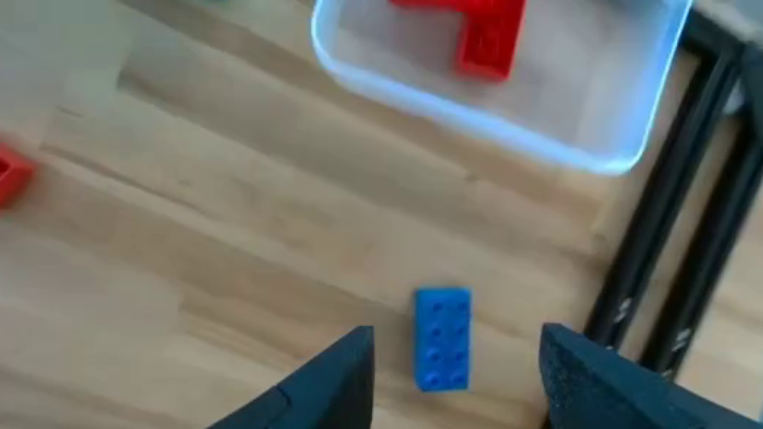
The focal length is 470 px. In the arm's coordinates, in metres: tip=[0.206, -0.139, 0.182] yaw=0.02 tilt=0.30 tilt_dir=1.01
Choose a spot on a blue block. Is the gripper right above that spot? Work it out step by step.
Blue block: at (443, 304)
Going straight down, the gripper lands at: (383, 258)
Error right in the picture ≈ 0.036 m
Error up in the picture ≈ -0.029 m
Picture right, in the arm's axes = (cos(yaw), sin(yaw)) = (cos(0.02), sin(0.02)) = (1.000, 0.020)
Picture up, in the arm's axes = (-sin(yaw), cos(yaw)) = (-0.020, 1.000)
Move = error right * picture right + error up * picture up = 0.036 * (1.000, 0.020) + (-0.029) * (-0.020, 1.000) = (0.037, -0.028) m
New position = tip + move = (0.206, -0.139) + (0.037, -0.028) = (0.243, -0.167) m
Distance to move = sqrt(0.037^2 + (-0.028)^2) = 0.046 m
Lined up (within 0.02 m)? 0.046 >= 0.02, so no
